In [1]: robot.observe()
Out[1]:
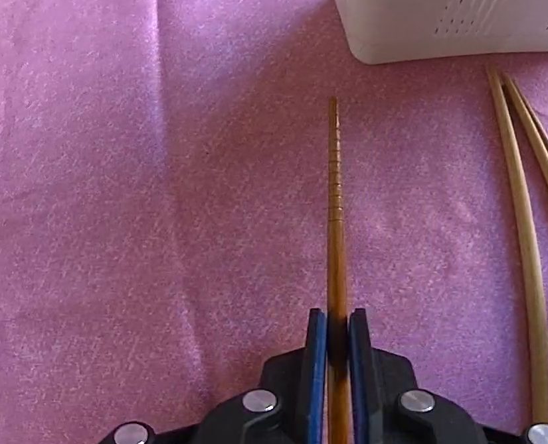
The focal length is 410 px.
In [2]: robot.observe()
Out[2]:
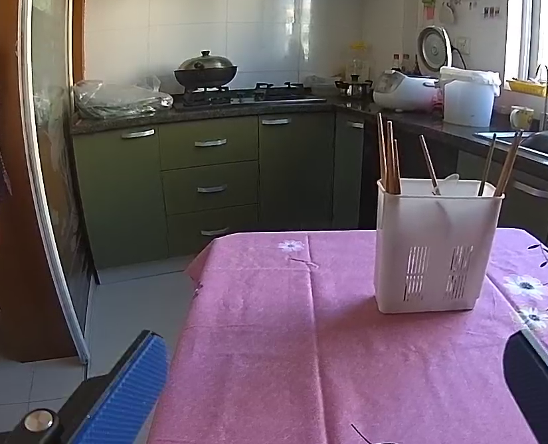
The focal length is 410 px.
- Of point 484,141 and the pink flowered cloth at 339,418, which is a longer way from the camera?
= point 484,141
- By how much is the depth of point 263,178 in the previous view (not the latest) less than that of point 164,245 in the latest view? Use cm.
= 184.3
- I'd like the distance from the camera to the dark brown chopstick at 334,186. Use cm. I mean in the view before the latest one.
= 14.4
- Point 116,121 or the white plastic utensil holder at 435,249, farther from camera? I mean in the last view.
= point 116,121
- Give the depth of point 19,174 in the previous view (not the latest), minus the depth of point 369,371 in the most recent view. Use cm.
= -23.2
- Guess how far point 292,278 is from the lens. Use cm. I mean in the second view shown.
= 58.2
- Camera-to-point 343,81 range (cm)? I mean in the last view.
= 221.4
